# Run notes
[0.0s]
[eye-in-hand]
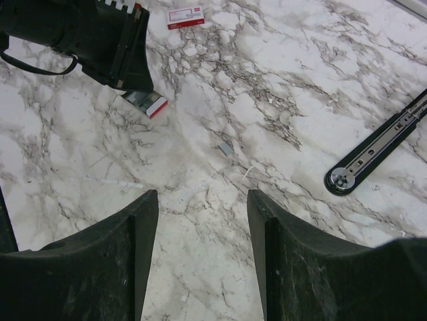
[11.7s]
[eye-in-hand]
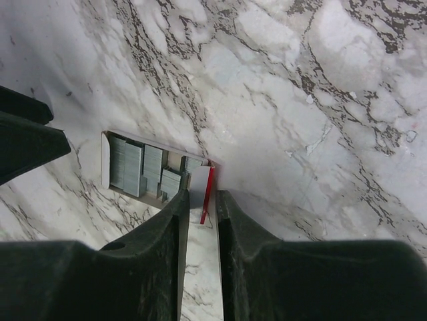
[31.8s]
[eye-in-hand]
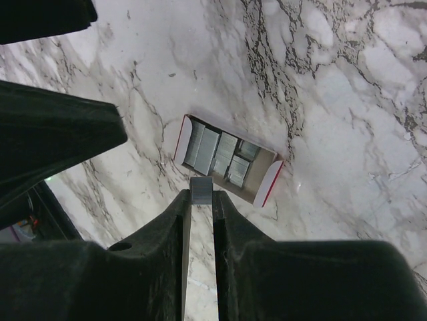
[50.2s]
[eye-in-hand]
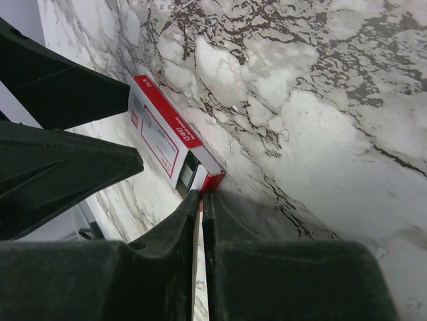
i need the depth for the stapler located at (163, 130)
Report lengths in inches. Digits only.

6.2

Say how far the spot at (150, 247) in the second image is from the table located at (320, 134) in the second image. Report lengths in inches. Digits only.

3.6

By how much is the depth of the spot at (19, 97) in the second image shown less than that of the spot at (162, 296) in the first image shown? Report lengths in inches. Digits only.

5.1

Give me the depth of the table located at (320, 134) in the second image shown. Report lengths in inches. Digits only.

4.8

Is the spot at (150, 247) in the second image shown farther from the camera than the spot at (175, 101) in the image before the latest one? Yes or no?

No

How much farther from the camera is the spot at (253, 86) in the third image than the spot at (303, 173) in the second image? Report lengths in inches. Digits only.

1.3

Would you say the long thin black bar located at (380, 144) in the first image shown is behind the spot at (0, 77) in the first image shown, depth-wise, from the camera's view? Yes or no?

No

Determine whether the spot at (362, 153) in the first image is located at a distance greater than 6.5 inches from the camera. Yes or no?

Yes

